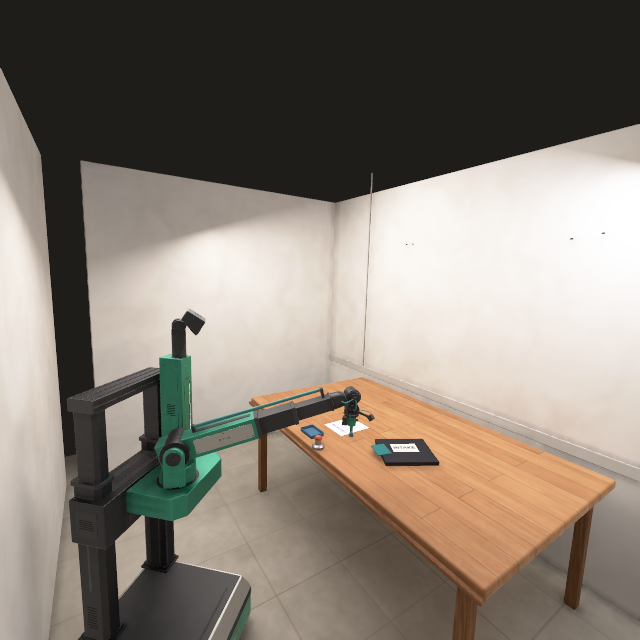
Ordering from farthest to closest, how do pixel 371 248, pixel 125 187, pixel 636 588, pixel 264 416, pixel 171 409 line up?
pixel 371 248 → pixel 125 187 → pixel 636 588 → pixel 171 409 → pixel 264 416

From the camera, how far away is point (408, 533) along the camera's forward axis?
1325 mm

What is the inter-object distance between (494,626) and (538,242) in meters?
2.044

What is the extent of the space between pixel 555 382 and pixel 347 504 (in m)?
1.638

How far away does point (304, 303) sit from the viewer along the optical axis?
363.9 cm

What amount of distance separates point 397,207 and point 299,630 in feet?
9.449

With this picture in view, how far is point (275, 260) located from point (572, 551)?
2.972m

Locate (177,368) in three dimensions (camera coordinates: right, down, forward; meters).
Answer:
(-0.621, 0.211, 1.499)

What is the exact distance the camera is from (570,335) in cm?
192.2

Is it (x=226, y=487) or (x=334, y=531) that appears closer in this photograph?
(x=334, y=531)

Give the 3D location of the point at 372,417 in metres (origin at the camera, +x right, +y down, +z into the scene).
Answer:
(0.229, 0.426, 1.500)

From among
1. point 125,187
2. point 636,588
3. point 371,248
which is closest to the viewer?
point 636,588

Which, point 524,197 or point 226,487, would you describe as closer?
point 524,197

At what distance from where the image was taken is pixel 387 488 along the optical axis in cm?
155.9

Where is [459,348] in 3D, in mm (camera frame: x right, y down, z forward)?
(1021, 209, 2515)

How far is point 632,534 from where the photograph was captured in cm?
174.0

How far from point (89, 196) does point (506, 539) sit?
3.185m

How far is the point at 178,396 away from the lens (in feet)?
4.974

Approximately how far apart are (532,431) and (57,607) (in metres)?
2.751

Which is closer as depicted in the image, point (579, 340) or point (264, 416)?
point (264, 416)

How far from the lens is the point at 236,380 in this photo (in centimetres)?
333.1

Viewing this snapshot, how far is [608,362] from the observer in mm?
1785

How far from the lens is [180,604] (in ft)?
4.916
